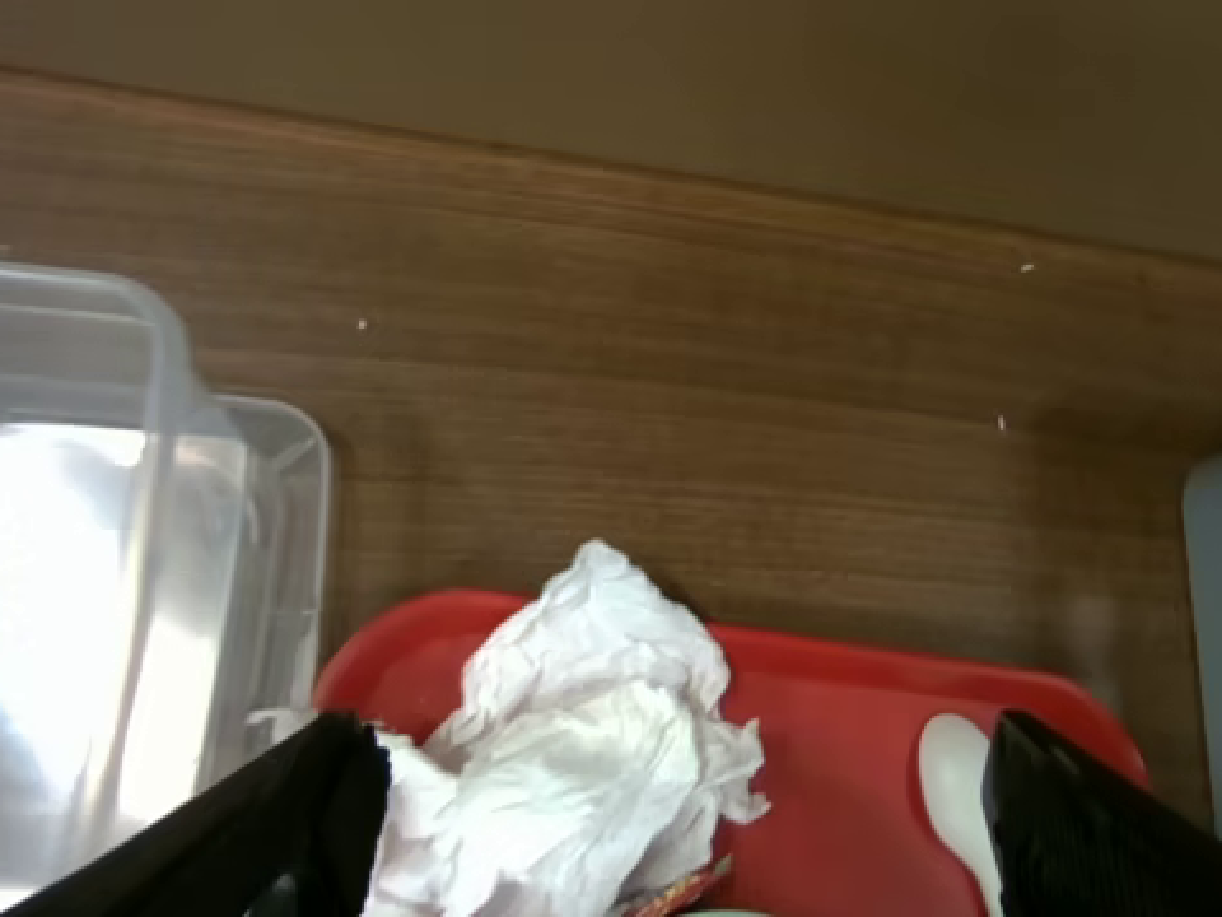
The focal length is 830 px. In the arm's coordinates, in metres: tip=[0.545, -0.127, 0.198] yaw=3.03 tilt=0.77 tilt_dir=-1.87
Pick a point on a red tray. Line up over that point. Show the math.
Red tray: pixel (841, 854)
Where the gripper would land: (584, 727)
Offset right in the picture ~ 0.094 m
Offset up in the picture ~ -0.044 m
Picture right, in the arm's axes = (cos(yaw), sin(yaw)) = (cos(3.03), sin(3.03)) = (-0.994, 0.111)
Picture up, in the arm's axes = (-sin(yaw), cos(yaw)) = (-0.111, -0.994)
Move = offset right * picture right + offset up * picture up = 0.094 * (-0.994, 0.111) + (-0.044) * (-0.111, -0.994) = (-0.089, 0.054) m
Target = tip + move = (0.545, -0.127) + (-0.089, 0.054) = (0.456, -0.073) m
Distance to move = sqrt((-0.089)**2 + 0.054**2) = 0.104 m
Lined up before moving (within 0.02 m)? 0.104 >= 0.02, so no
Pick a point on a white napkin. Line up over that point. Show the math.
White napkin: pixel (563, 793)
Where the gripper would land: (584, 727)
Offset right in the picture ~ -0.007 m
Offset up in the picture ~ -0.019 m
Picture right, in the arm's axes = (cos(yaw), sin(yaw)) = (cos(3.03), sin(3.03)) = (-0.994, 0.111)
Picture up, in the arm's axes = (-sin(yaw), cos(yaw)) = (-0.111, -0.994)
Move = offset right * picture right + offset up * picture up = -0.007 * (-0.994, 0.111) + (-0.019) * (-0.111, -0.994) = (0.009, 0.018) m
Target = tip + move = (0.545, -0.127) + (0.009, 0.018) = (0.554, -0.109) m
Distance to move = sqrt(0.009**2 + 0.018**2) = 0.02012 m
Lined up before moving (within 0.02 m)? 0.02012 >= 0.02, so no
